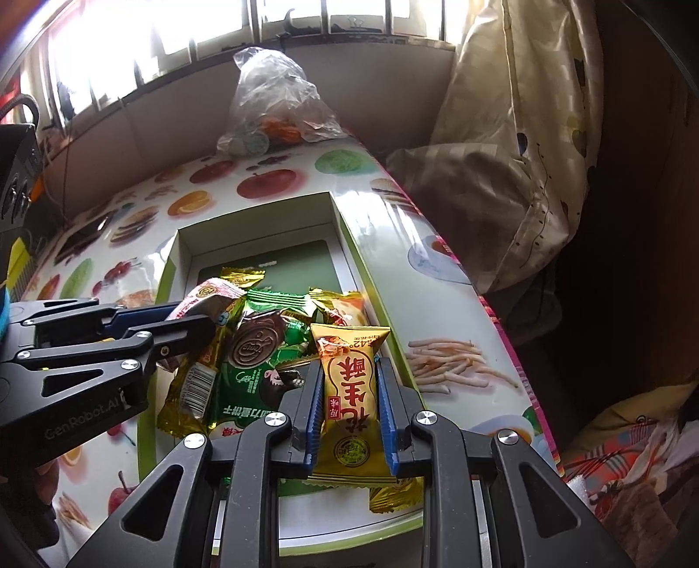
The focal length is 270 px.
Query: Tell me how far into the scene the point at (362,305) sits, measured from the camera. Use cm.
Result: roughly 16.7 cm
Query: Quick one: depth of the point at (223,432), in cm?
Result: roughly 11.8 cm
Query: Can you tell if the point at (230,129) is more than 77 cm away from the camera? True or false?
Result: false
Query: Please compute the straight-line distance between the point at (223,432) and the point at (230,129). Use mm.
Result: roughly 473 mm
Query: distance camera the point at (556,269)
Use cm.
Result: roughly 50.5 cm
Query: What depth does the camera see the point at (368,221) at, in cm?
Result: roughly 24.7 cm
